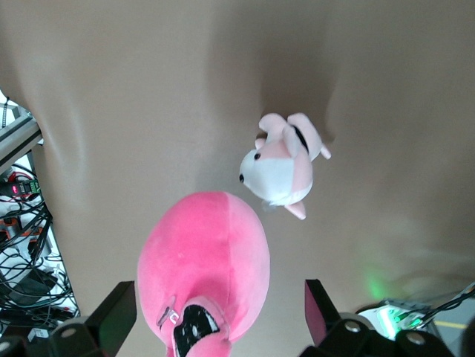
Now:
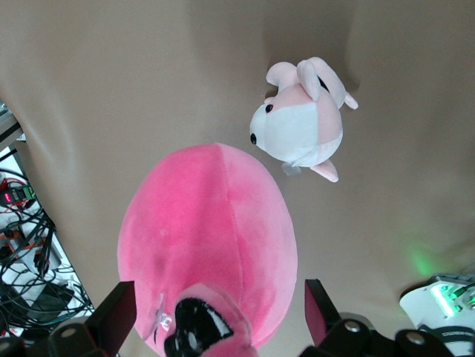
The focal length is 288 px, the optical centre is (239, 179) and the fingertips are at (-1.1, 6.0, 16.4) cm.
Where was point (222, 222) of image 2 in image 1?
[221, 255]
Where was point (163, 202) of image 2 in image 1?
[183, 233]
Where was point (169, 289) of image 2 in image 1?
[178, 295]
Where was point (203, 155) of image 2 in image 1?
[215, 203]
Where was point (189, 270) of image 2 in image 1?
[194, 284]
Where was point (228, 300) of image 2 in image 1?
[219, 309]
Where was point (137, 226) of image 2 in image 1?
[162, 246]
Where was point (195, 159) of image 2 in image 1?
[208, 205]
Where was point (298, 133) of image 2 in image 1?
[277, 181]
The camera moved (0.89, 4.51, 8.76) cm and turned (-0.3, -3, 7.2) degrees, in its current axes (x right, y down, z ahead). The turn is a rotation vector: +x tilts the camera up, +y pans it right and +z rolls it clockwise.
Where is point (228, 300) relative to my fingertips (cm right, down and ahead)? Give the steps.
Match in image 1: (219, 309)
Lens distortion: small, but the parallax is too slight for a reliable depth
Depth by eye ≈ 14.6 cm
Right of the camera = (x − centre x) × depth / focal length = (228 − 239) × 14.6 / 288 = -0.6 cm
Down from the camera = (y − centre y) × depth / focal length = (300 − 179) × 14.6 / 288 = 6.1 cm
Offset = (right, down, depth) − fingertips = (-0.6, 6.1, 14.6) − (-1.1, 6.0, 16.4) = (0.5, 0.1, -1.8) cm
If I closed now, would that point be between the fingertips? yes
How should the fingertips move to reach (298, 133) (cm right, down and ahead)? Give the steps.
Match in image 1: (277, 181)
Lens distortion: small
Without the rotation = (277, 181) rotated by (0.3, 3, -7.2) degrees = (292, 174)
Disparity in y = 174 − 133 = 41 px
Pixels from centre = 174 − 179 = -5 px
Depth = (focal length × move down − pixels from centre × move ahead) / disparity = (288 × 4.51 − (-5) × 8.76) / 41 = (1298.88 − (-43.8)) / 41 = 1342.68 / 41 = 32.7 cm
Right of the camera = (x − centre x) × depth / focal length = (298 − 239) × 32.7 / 288 = 6.7 cm
Down from the camera = (y − centre y) × depth / focal length = (133 − 179) × 32.7 / 288 = -5.2 cm
Offset = (right, down, depth) − fingertips = (6.7, -5.2, 32.7) − (-1.1, 6.0, 16.4) = (7.8, -11.2, 16.3) cm
If I closed now, would that point be between the fingertips? no
